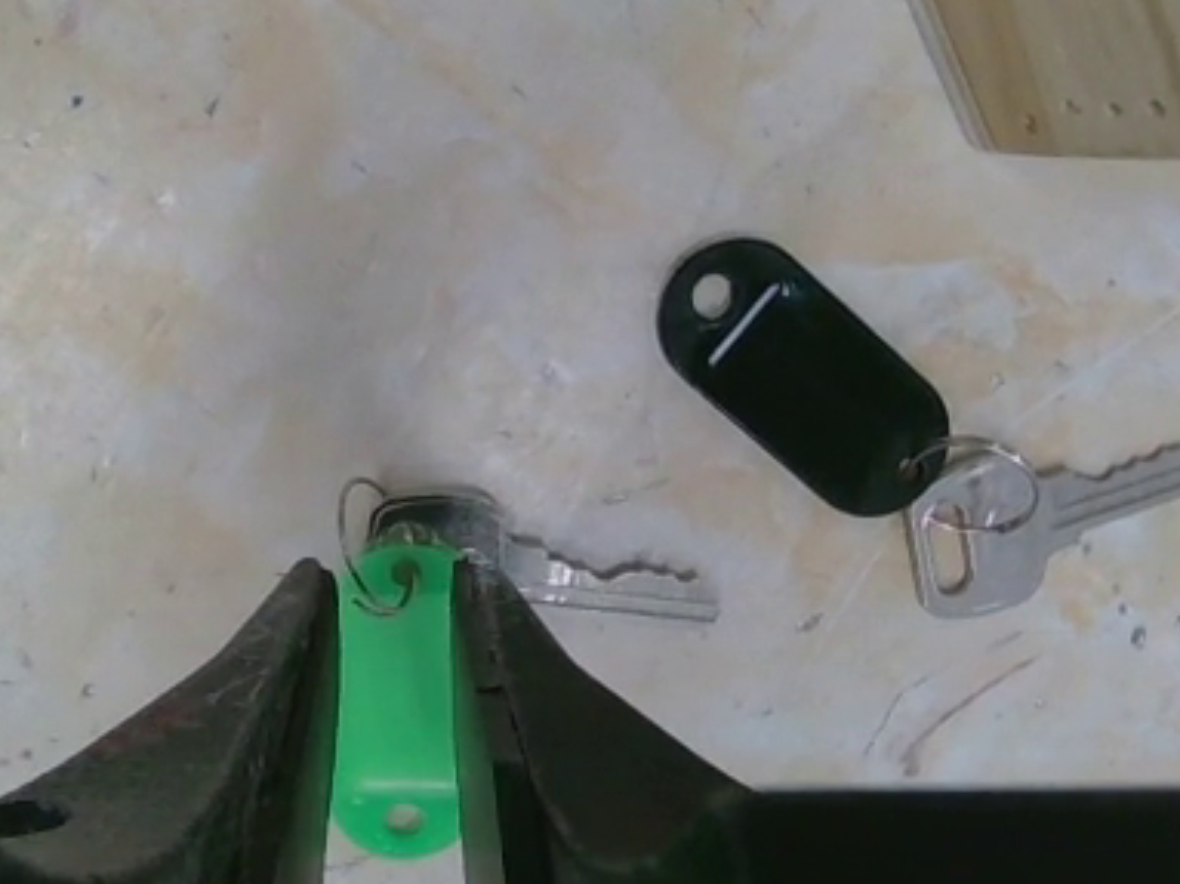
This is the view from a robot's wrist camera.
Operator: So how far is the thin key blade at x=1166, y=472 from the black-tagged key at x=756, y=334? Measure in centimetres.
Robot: 7.0
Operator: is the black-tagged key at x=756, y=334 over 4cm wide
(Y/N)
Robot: N.
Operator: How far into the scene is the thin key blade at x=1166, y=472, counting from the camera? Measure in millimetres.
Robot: 179
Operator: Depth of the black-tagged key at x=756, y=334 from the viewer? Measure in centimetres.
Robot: 16.5
